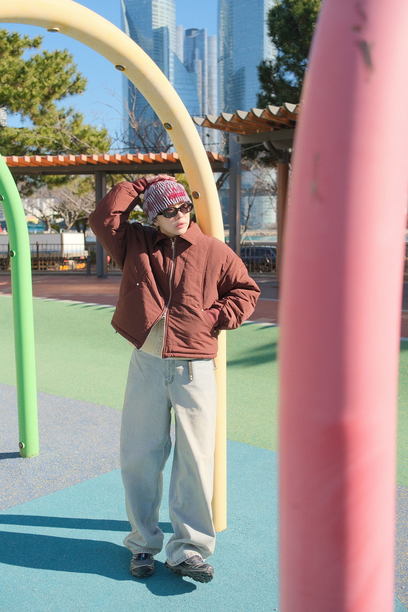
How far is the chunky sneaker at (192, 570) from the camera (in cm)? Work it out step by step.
Edge pixels: (165, 562), (212, 578)
Real span across the line of sight: about 21.7 cm
Apparent span = sqrt((212 - 165)^2 + (578 - 562)^2) = 50 px
Focal length: about 660 px
Distance = focal length * real span / apparent span = 660 * 21.7 / 50 = 286.4 cm
